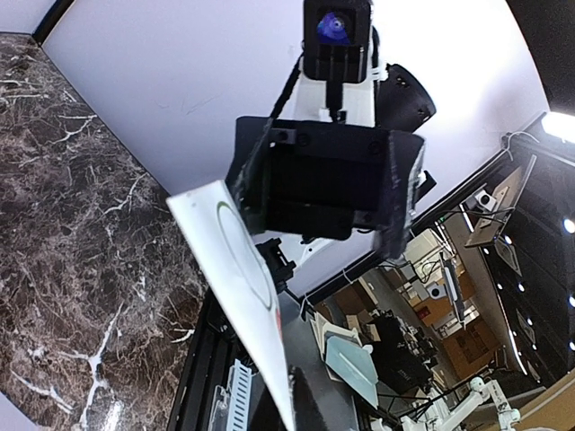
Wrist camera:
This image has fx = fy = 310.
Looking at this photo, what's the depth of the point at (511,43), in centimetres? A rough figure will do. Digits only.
53
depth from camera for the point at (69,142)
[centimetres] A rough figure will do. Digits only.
44
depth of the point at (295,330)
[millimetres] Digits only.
702
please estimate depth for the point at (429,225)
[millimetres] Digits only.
725
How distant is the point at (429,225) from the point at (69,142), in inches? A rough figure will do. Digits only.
32
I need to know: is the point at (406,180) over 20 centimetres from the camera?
no
